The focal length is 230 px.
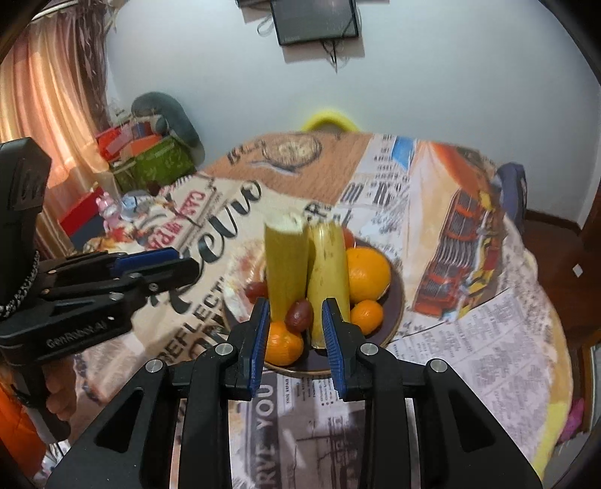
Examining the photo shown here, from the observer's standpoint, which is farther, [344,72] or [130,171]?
[130,171]

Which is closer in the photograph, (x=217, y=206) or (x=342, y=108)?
(x=217, y=206)

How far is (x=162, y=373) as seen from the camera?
0.060 meters

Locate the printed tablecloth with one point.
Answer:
[488, 339]

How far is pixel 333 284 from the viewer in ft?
0.600

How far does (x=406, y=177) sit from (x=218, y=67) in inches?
51.58

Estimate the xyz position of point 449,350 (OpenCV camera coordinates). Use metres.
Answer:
(0.147, 0.095, 0.168)

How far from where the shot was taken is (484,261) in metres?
0.226

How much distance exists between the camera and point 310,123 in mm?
1122

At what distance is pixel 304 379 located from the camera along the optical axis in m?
0.181

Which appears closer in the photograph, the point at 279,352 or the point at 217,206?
the point at 279,352

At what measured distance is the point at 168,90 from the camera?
3.784ft

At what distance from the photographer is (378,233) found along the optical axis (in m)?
0.300

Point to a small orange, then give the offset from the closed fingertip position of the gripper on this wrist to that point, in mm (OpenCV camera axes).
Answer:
(284, 348), offset (-8, 40, 39)

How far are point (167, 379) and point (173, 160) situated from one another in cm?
161.0

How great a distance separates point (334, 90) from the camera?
978 mm

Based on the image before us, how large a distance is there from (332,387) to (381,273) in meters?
0.114

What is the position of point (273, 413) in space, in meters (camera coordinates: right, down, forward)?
(-0.017, 0.140, 0.161)

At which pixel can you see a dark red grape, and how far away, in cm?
(299, 315), 17.6 cm

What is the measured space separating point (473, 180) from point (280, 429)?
0.477 meters
